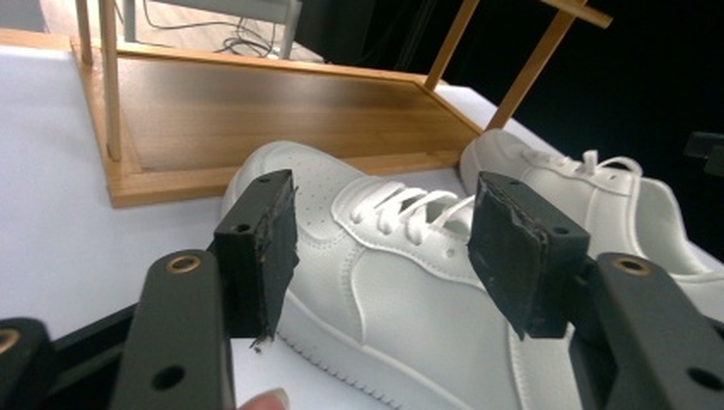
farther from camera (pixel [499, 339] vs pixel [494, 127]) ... pixel [494, 127]
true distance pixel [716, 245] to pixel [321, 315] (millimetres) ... 1290
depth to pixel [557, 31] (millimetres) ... 436
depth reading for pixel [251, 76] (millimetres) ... 415
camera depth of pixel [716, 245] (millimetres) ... 1006
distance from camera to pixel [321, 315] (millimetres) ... 175
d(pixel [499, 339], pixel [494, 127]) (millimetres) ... 417
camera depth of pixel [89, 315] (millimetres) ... 174
